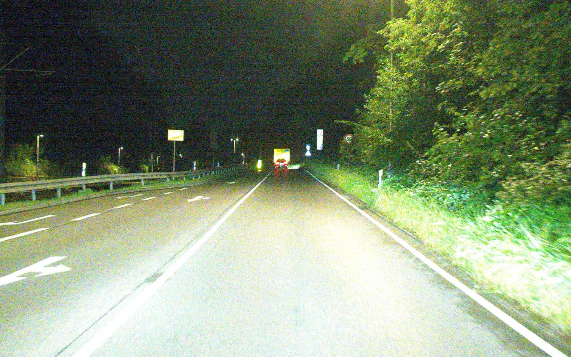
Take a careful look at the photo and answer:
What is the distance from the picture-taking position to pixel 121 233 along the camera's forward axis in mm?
20029

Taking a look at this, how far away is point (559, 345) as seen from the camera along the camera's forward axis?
27.2 feet

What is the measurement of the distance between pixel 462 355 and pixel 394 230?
12.7 metres

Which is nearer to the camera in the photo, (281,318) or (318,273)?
(281,318)

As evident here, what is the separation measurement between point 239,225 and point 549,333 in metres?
14.1

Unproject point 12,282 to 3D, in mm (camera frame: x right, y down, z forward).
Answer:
(-3188, 1259, 11986)

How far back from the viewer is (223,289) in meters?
11.6

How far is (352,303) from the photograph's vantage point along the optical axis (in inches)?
415

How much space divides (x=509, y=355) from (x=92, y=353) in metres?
3.18

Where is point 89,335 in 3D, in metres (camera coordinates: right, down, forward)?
(-1.60, 1.32, 8.43)

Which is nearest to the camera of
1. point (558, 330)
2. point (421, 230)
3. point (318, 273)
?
point (558, 330)

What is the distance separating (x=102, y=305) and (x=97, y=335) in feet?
5.64

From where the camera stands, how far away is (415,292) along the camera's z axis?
37.5 ft

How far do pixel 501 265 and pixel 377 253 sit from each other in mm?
4224

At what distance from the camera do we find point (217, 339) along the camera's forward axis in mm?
8484

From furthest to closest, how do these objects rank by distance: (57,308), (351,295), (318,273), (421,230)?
(421,230)
(318,273)
(351,295)
(57,308)

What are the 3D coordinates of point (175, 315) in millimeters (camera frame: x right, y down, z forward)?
(-1027, 1323, 9657)

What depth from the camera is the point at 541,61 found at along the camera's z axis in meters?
15.9

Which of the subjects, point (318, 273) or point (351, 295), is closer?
point (351, 295)

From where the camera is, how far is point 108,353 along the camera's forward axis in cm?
777

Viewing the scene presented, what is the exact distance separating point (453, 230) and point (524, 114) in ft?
17.6

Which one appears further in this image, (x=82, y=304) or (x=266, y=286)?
(x=266, y=286)

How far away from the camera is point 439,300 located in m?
10.8
